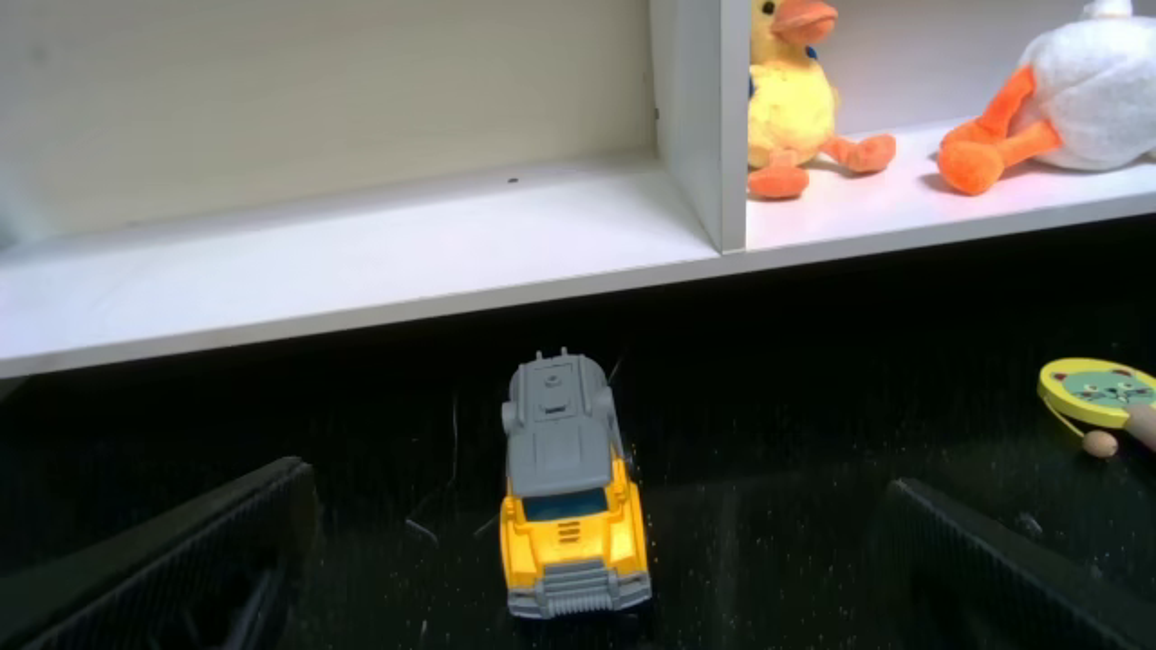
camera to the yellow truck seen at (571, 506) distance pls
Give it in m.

Roughly 0.225m from the viewpoint.

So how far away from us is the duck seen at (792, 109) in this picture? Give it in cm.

Roughly 33.6cm.

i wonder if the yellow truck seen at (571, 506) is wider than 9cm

No

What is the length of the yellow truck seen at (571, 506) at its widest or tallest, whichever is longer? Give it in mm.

Probably 109mm.

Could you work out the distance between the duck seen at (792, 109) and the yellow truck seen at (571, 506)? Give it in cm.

Best guess: 25.9cm.

